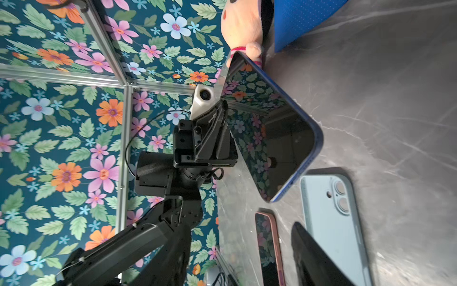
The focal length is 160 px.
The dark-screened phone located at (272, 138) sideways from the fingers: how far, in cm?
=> Around 2.8 cm right.
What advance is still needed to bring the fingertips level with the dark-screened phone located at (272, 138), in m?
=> Around 0.050 m forward.
